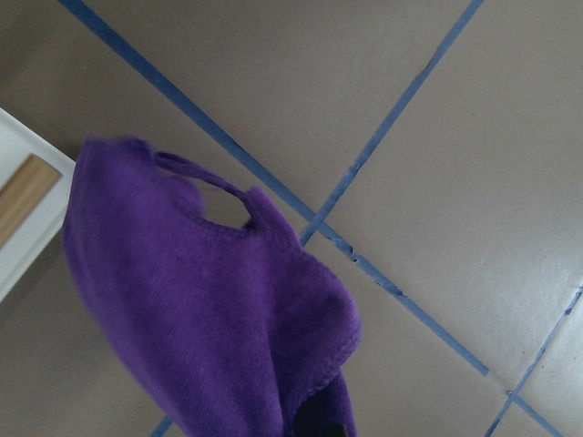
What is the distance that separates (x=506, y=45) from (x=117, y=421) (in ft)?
1.615

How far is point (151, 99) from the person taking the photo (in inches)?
11.55

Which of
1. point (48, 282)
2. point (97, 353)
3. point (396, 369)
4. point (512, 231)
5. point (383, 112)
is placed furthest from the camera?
point (512, 231)

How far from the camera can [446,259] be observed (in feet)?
1.475

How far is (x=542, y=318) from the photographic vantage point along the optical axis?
54.7 centimetres

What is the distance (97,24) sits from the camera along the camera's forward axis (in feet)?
0.886

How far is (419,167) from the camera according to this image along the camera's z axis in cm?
40.8

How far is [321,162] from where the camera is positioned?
360 mm

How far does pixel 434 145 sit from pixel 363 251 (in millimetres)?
125

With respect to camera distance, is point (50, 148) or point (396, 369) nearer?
point (50, 148)

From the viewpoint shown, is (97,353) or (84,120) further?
(97,353)

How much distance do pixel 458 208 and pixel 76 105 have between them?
361 millimetres

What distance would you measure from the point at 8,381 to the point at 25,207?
0.567 feet

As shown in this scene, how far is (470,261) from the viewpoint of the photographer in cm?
46.6

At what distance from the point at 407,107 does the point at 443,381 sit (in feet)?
1.026

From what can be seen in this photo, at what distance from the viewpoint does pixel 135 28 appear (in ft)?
0.919

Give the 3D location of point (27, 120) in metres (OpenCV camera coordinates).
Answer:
(-0.166, -0.063, 0.265)

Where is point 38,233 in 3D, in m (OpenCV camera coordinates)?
(-0.168, 0.008, 0.281)

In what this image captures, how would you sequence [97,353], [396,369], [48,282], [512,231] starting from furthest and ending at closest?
[512,231] → [396,369] → [97,353] → [48,282]

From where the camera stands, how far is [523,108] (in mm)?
453

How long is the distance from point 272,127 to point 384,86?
4.44 inches

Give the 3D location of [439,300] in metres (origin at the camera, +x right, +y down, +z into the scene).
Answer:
(0.159, 0.086, 0.458)

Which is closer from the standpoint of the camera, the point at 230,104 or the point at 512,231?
the point at 230,104
